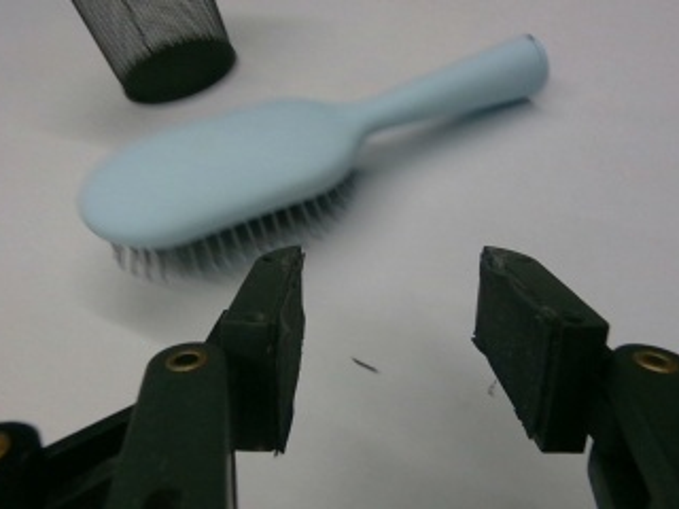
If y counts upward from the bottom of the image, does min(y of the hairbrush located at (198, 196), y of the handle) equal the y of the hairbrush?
yes

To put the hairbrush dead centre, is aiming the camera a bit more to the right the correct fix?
no

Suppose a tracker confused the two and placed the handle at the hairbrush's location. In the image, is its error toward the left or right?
left

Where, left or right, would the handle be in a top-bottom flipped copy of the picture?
right

